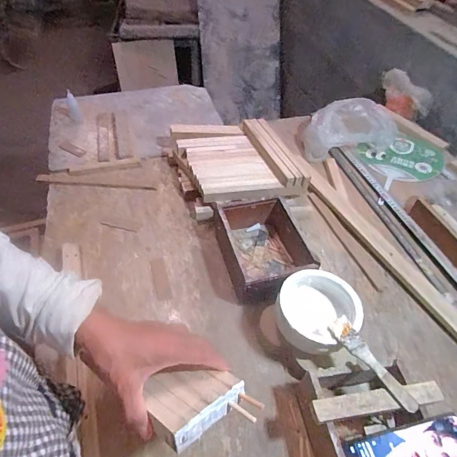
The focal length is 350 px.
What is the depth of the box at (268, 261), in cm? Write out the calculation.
Edges: (237, 202), (272, 299)
Real span across the line of sight: about 20.3 cm
Span in pixels = sqrt((272 - 237)^2 + (299 - 202)^2) = 103 px
Distance from the camera = focal length * real span / span in pixels = 350 * 20.3 / 103 = 69.0 cm
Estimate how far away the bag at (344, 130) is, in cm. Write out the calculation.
Edges: (301, 140), (395, 123)
Real span across the line of sight: about 26.7 cm
Span in pixels = sqrt((395 - 301)^2 + (140 - 123)^2) = 96 px
Distance from the camera = focal length * real span / span in pixels = 350 * 26.7 / 96 = 97.3 cm
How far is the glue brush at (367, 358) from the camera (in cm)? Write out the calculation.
Edges: (334, 320), (412, 413)
Real span across the line of sight: about 16.5 cm
Span in pixels = sqrt((412 - 334)^2 + (413 - 320)^2) = 121 px
Distance from the camera = focal length * real span / span in pixels = 350 * 16.5 / 121 = 47.7 cm
